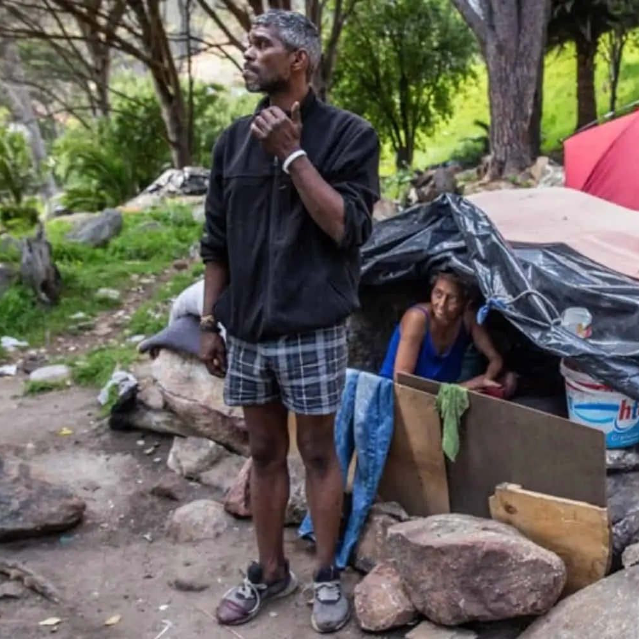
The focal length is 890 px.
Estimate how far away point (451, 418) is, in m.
3.078
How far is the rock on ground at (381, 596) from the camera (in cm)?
274.6
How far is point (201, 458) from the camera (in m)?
3.896
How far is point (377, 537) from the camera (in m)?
3.145
